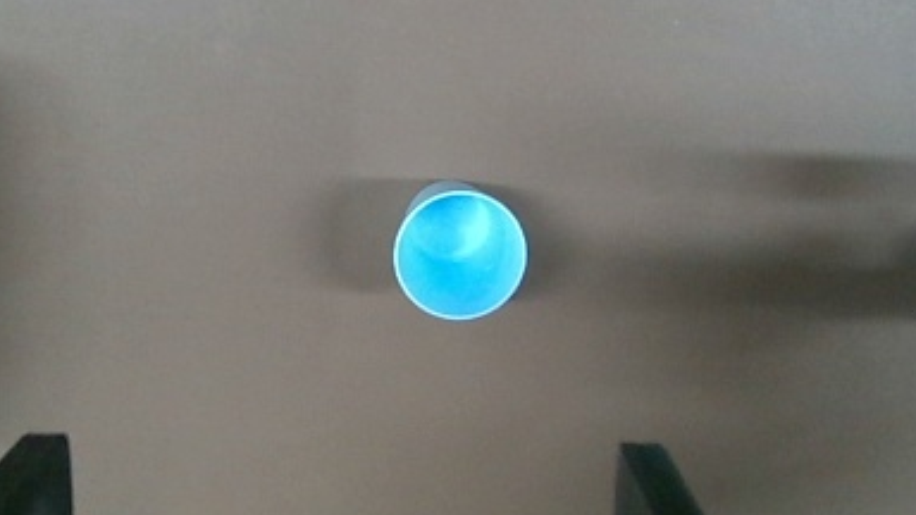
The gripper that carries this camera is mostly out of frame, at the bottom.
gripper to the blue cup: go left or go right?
Right.

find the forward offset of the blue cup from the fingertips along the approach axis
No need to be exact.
17 inches.

